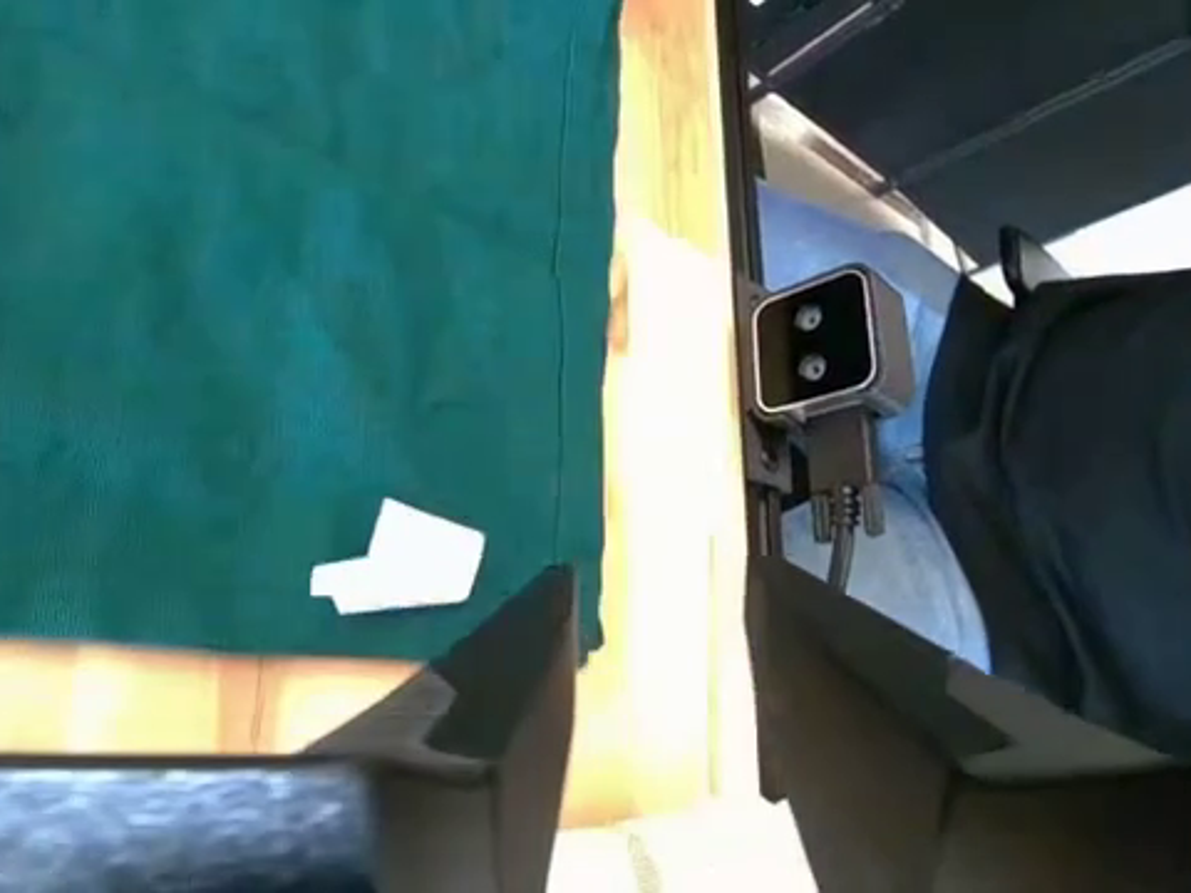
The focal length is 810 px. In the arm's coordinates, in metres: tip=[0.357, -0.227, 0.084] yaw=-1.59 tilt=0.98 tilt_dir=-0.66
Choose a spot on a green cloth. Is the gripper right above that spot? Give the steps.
Green cloth: pixel (204, 226)
Spot straight below the gripper: (361, 661)
Offset right in the picture ≈ -0.050 m
Offset up in the picture ≈ 0.087 m
Picture right, in the arm's axes = (cos(yaw), sin(yaw)) = (cos(-1.59), sin(-1.59)) = (-0.019, -1.000)
Picture up, in the arm's axes = (-sin(yaw), cos(yaw)) = (1.000, -0.019)
Move = offset right * picture right + offset up * picture up = -0.050 * (-0.019, -1.000) + 0.087 * (1.000, -0.019) = (0.088, 0.048) m
New position = tip + move = (0.357, -0.227) + (0.088, 0.048) = (0.445, -0.179) m
Length of the move = sqrt(0.088^2 + 0.048^2) = 0.100 m
Lined up (within 0.02 m)? 0.100 >= 0.02, so no
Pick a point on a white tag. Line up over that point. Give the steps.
White tag: pixel (415, 571)
Spot straight below the gripper: (361, 661)
Offset right in the picture ≈ 0.011 m
Offset up in the picture ≈ 0.021 m
Picture right, in the arm's axes = (cos(yaw), sin(yaw)) = (cos(-1.59), sin(-1.59)) = (-0.019, -1.000)
Picture up, in the arm's axes = (-sin(yaw), cos(yaw)) = (1.000, -0.019)
Move = offset right * picture right + offset up * picture up = 0.011 * (-0.019, -1.000) + 0.021 * (1.000, -0.019) = (0.021, -0.011) m
New position = tip + move = (0.357, -0.227) + (0.021, -0.011) = (0.378, -0.238) m
Length of the move = sqrt(0.021^2 + (-0.011)^2) = 0.024 m
Lined up before the move (within 0.02 m)? 0.024 >= 0.02, so no
